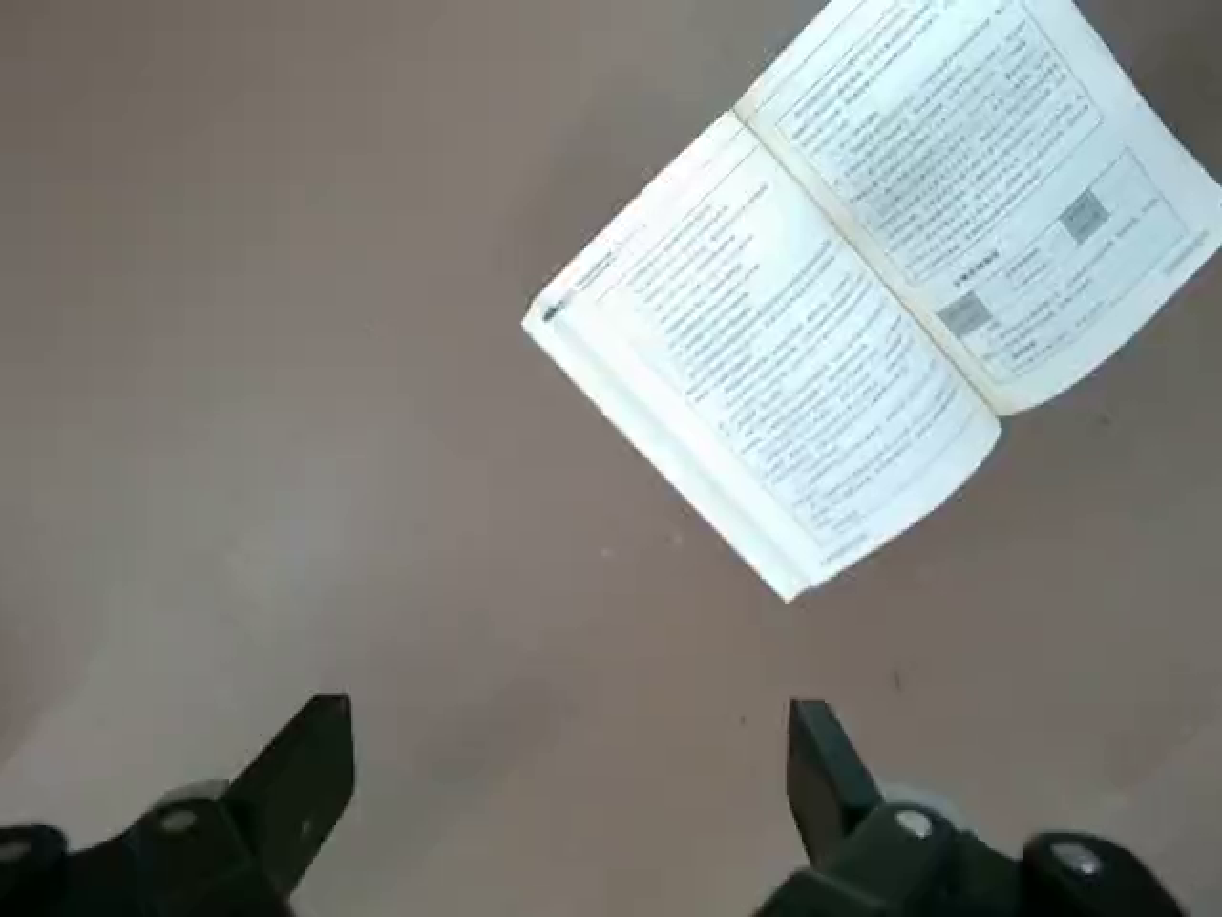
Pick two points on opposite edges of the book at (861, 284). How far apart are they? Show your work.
Actual size ≈ 32.2 cm
Endpoints: (664, 476), (1106, 48)
Size in the image = √((1106 − 664)² + (476 − 48)²) = 615 px
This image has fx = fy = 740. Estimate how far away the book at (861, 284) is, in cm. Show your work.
Depth = focal length × actual size ÷ size in the image = 740 × 32.2 ÷ 615 = 38.7 cm
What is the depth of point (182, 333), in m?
0.42
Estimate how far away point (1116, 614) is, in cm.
47.7
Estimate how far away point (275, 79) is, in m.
0.39
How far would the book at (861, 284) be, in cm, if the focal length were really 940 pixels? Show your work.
Depth = focal length × actual size ÷ size in the image = 940 × 32.2 ÷ 615 = 49.2 cm
